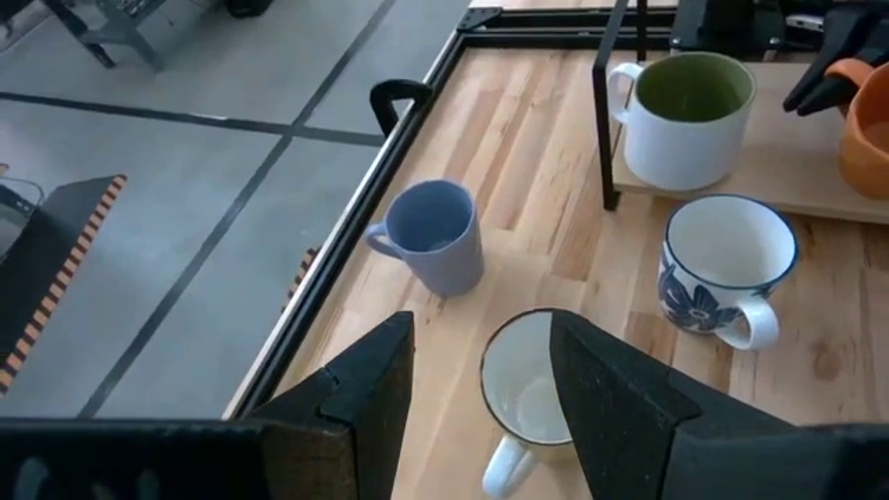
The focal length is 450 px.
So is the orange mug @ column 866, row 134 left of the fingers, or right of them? right
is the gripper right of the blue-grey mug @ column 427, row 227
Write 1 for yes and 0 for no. 1
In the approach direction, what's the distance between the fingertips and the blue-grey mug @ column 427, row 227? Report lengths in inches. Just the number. 13.9
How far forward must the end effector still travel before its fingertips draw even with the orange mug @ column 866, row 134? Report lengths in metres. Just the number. 0.275
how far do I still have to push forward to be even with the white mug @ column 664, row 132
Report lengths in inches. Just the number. 11.6
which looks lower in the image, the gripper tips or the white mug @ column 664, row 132 the gripper tips
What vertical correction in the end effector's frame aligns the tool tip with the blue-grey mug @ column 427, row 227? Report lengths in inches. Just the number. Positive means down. 3.1
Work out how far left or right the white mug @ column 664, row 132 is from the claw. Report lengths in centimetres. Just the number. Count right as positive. 17.3
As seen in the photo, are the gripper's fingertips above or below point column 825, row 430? above
